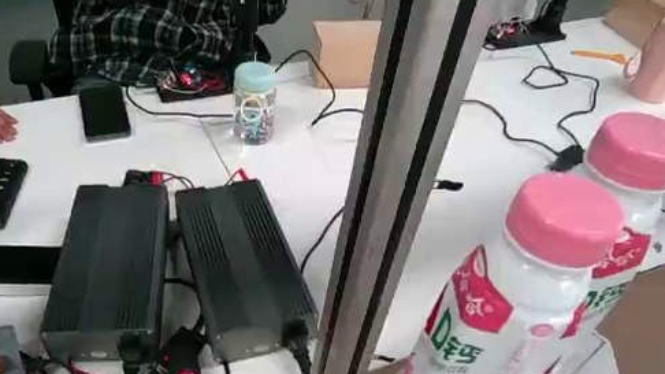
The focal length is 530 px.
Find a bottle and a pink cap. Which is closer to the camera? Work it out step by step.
Bottle: at (516, 295), depth: about 22.0 cm
Pink cap: at (564, 219), depth: about 19.9 cm
Depths: 19.9 < 22.0
Answer: pink cap
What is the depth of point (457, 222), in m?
0.792
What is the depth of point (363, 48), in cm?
101.0
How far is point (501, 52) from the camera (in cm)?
119.5
